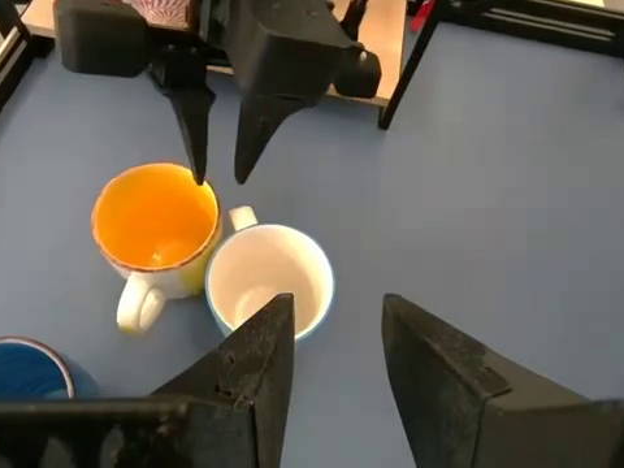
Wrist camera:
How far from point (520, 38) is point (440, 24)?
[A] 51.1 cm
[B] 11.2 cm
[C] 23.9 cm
[B] 11.2 cm
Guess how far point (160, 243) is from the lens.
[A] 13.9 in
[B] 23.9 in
[A] 13.9 in
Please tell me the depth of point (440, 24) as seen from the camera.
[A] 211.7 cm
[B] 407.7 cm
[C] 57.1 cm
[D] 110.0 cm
[C] 57.1 cm
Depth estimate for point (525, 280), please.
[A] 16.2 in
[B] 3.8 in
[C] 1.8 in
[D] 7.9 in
[A] 16.2 in
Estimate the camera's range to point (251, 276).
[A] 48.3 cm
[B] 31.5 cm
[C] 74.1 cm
[B] 31.5 cm
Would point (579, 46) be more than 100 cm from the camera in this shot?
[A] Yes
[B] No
[B] No
